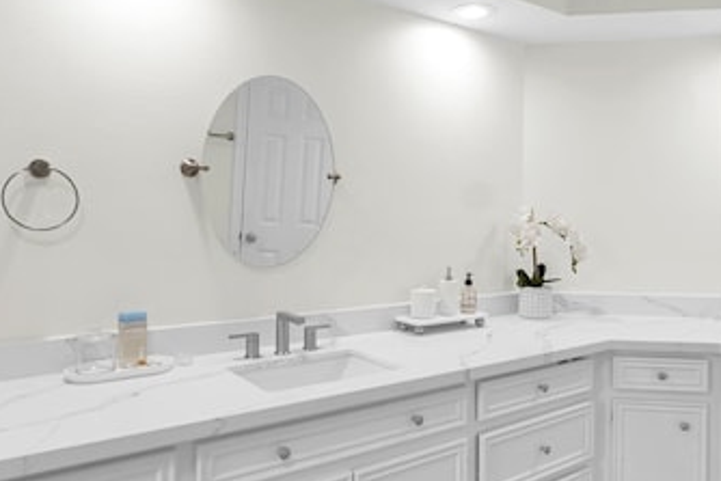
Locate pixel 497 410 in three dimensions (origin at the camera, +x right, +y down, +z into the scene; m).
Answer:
(0.45, 0.55, 1.95)

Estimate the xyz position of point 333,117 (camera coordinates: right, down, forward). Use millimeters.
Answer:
(-96, -457, 2415)

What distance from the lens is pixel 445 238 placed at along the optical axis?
2752 mm

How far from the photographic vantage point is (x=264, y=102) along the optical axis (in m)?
2.23

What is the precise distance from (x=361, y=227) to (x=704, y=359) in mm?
1406

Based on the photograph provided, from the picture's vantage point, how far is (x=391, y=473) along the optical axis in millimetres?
1680

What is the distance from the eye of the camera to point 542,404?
209cm

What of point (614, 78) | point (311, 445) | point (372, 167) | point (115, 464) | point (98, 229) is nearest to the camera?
point (115, 464)

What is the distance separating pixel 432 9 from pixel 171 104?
3.88 feet

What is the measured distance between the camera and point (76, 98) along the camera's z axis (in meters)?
1.89

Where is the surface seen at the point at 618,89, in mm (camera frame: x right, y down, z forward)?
(1239, -713, 2991)

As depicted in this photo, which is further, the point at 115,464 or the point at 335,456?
the point at 335,456

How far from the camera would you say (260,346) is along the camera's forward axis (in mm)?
2111

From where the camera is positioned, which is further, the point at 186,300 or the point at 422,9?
the point at 422,9

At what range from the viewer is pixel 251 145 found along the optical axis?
2.20m

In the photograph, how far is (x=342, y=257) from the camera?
2421 millimetres

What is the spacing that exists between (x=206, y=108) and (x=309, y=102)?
1.30ft

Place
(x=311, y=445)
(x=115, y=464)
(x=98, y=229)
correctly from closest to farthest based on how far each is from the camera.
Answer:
(x=115, y=464) < (x=311, y=445) < (x=98, y=229)

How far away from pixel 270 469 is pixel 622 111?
7.92 feet

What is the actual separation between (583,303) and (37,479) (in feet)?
8.14

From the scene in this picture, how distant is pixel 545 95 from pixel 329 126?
1261 millimetres

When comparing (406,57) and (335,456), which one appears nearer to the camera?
(335,456)

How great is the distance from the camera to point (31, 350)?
5.80 feet
